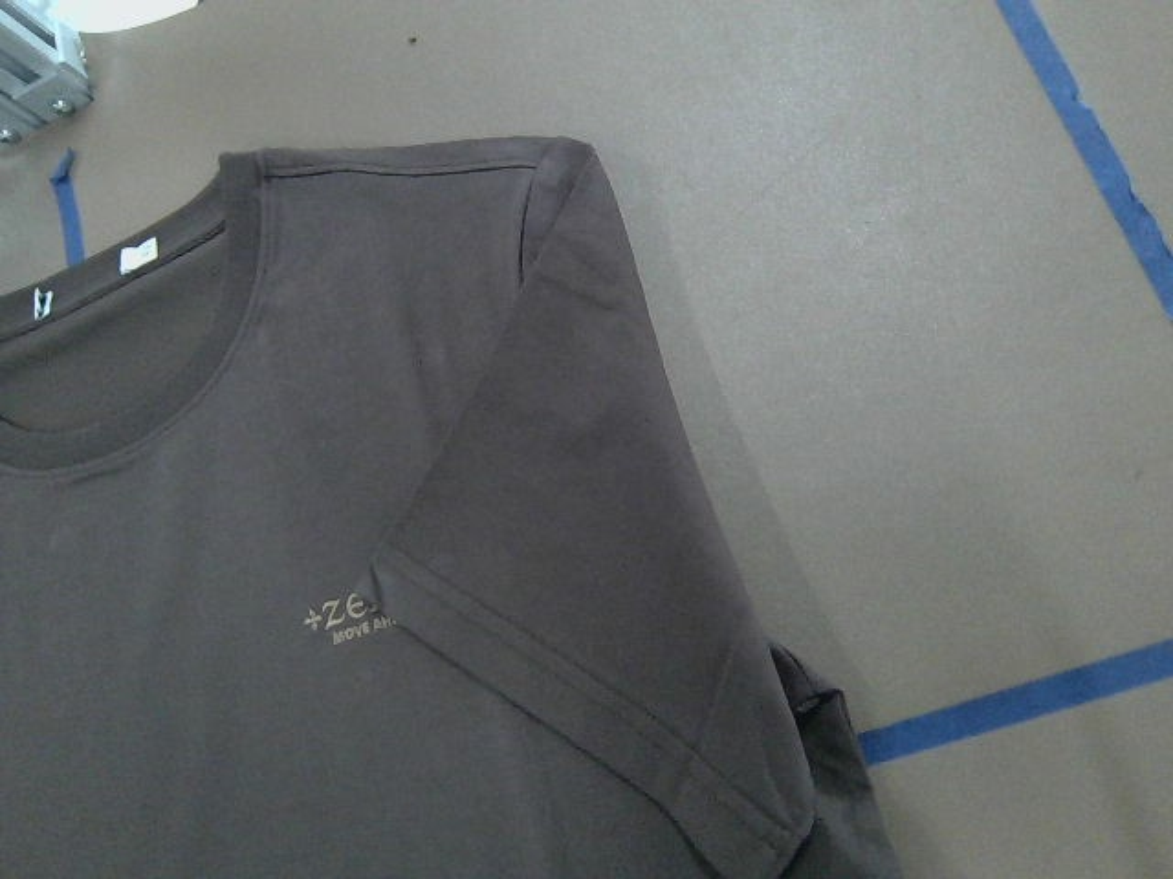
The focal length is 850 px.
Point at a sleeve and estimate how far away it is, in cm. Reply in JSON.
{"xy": [556, 557], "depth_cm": 30.2}
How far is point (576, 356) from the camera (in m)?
0.32
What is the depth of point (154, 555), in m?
0.35
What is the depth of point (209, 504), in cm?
34.5
